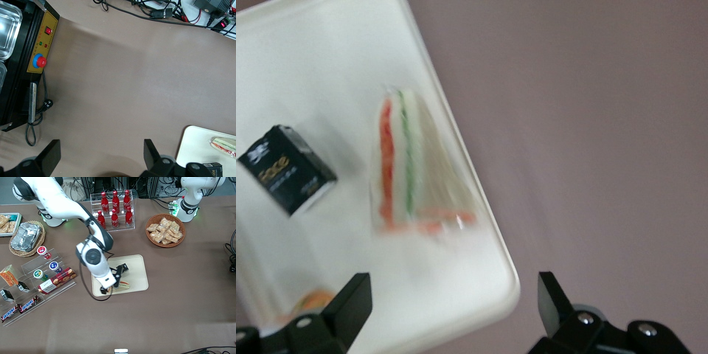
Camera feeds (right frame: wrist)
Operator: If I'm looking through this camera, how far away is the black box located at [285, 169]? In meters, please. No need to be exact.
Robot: about 0.26 m
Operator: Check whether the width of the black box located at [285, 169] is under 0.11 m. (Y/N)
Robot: Y
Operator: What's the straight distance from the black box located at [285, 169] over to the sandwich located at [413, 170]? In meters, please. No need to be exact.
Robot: about 0.13 m
